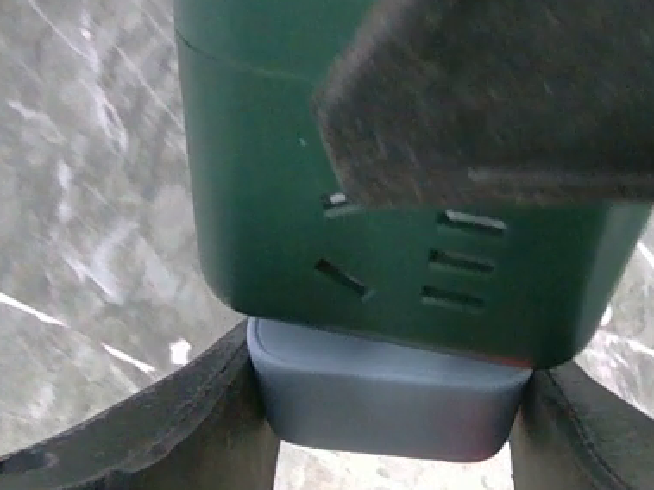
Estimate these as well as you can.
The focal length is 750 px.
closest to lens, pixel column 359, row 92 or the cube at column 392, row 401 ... pixel column 359, row 92
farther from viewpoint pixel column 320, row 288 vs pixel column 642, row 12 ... pixel column 320, row 288
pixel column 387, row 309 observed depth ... 0.10 m
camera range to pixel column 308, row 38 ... 0.07 m
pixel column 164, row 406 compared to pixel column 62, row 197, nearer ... pixel column 164, row 406
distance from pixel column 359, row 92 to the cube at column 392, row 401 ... 0.06 m
